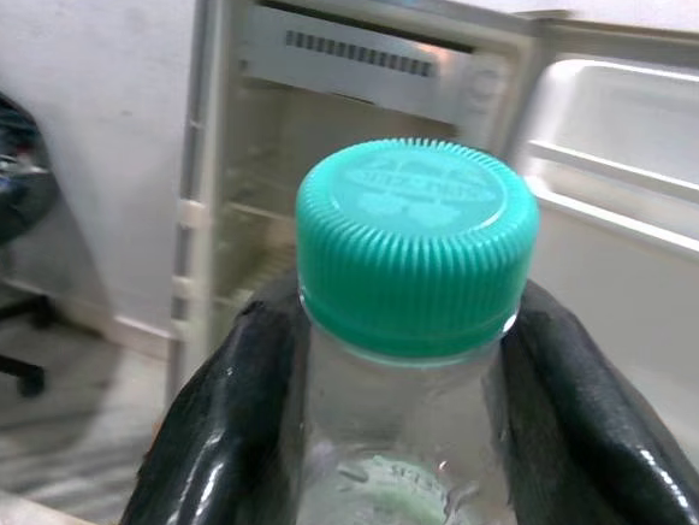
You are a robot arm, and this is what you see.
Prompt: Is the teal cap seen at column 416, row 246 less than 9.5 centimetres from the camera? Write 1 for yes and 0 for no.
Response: 1

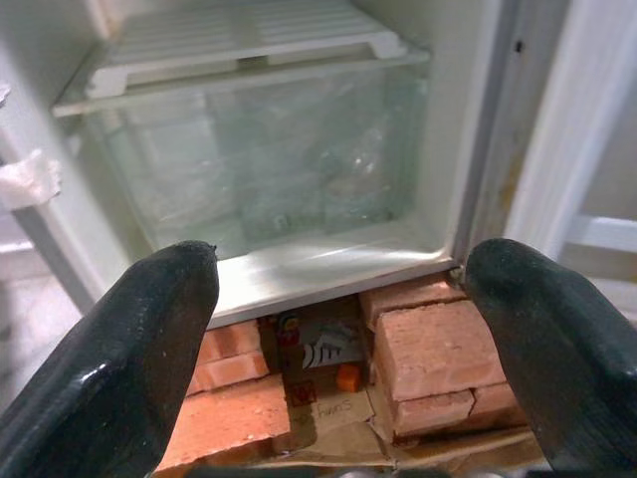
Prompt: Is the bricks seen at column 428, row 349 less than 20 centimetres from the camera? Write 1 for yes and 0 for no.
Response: 0

